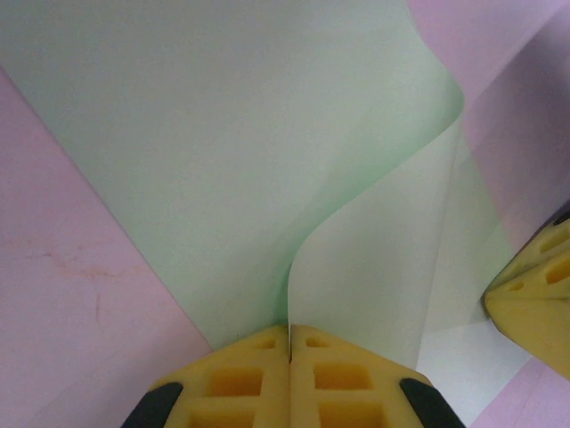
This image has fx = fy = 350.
[request] Given the spot at column 53, row 215 and the spot at column 403, row 152, return the one farther from the camera.
[reply] spot at column 403, row 152
[request] Compute the depth of the spot at column 150, row 363 in camera coordinates. Use inches. Leave out the unit.
[reply] 3.3
[request] Depth to the spot at column 172, row 30, please. Use inches. Leave out the unit.
[reply] 3.2
[request] Can you tell how far the spot at column 292, row 115 is from the camera (inches)? Leave out the unit.
[reply] 3.7
